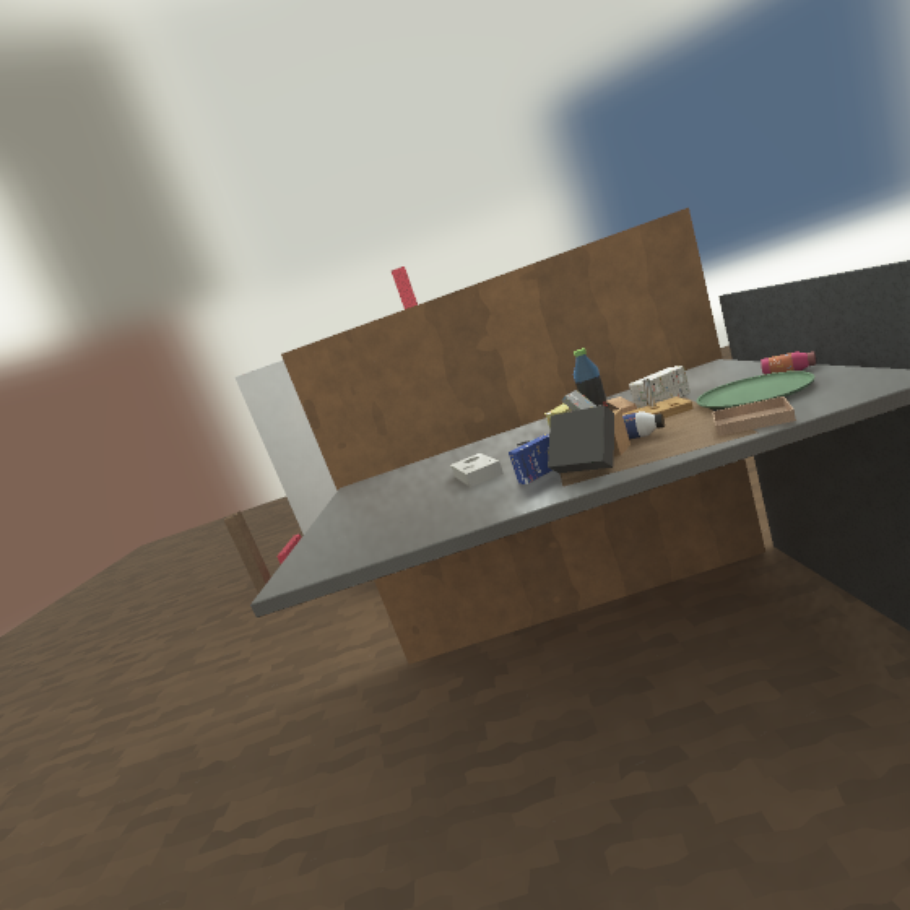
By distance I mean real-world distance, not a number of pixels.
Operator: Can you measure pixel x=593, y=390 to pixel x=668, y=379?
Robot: 18.1 cm.
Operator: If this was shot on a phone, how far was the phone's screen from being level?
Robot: 78 degrees.
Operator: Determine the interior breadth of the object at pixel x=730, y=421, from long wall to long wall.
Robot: 9.4 cm.
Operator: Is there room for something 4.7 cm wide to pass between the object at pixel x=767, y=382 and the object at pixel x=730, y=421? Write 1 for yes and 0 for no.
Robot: 0
